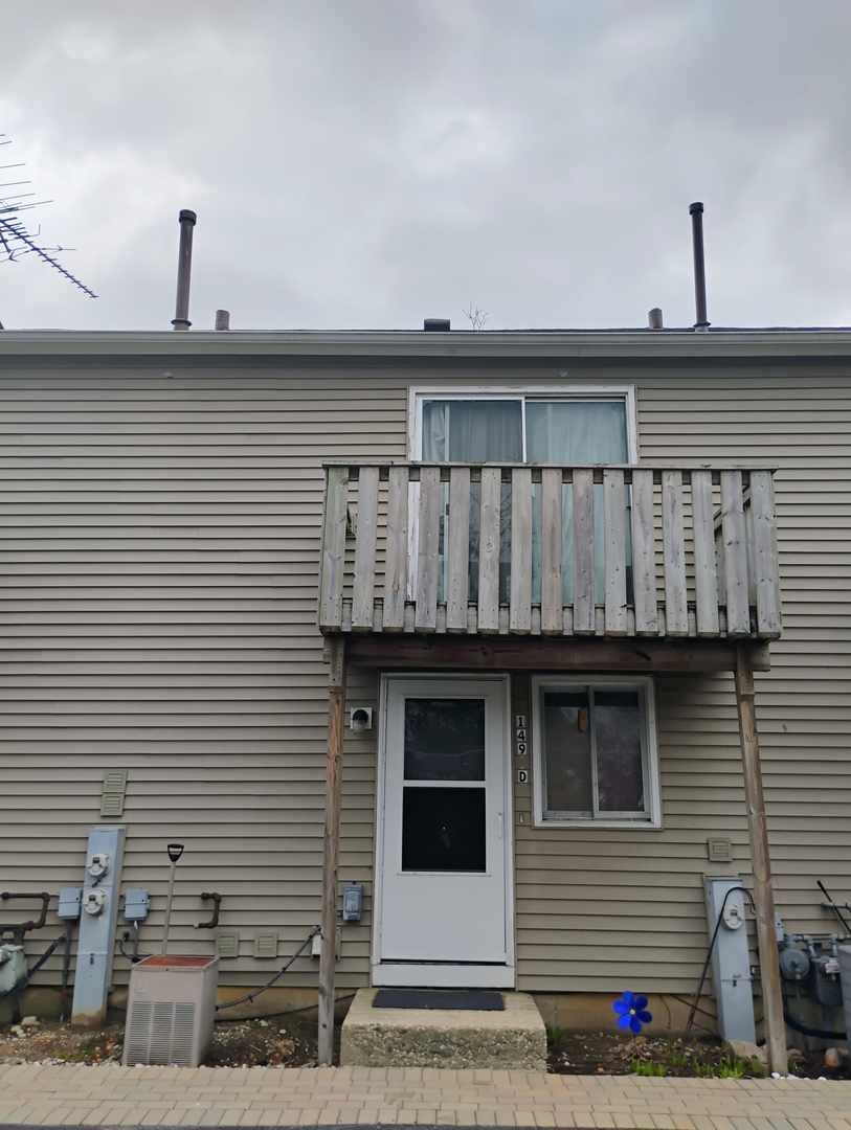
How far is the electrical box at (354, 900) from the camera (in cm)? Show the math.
Opposite edges: (353, 883), (352, 921)
Real size ~ 28.0 cm
Size in pixels = sqrt((353 - 352)**2 + (921 - 883)**2) = 38 px
Focal length ~ 920 px
Distance = focal length * real size / size in pixels = 920 * 28.0 / 38 = 677.9 cm
